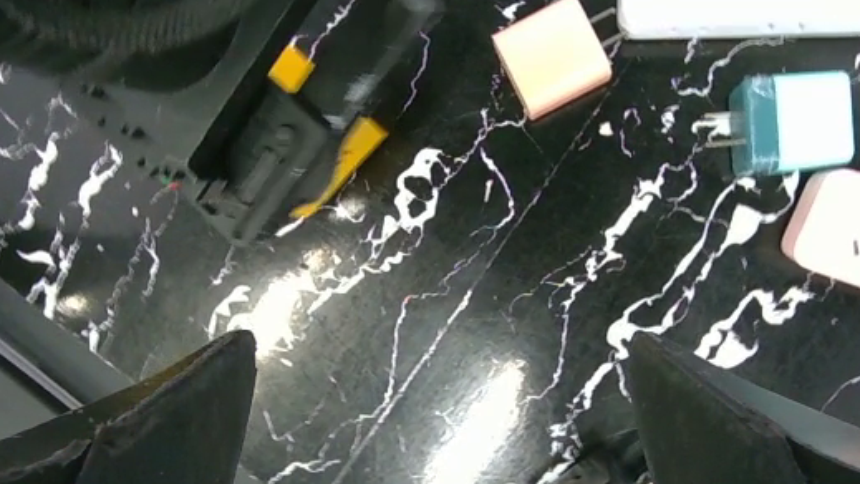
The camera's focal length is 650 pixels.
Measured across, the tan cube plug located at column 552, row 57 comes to 1.7 in.
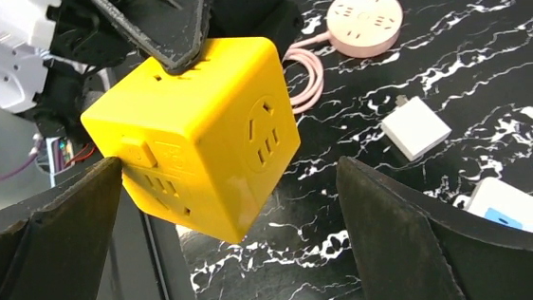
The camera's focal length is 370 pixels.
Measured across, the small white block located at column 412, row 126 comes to 2.3 in.
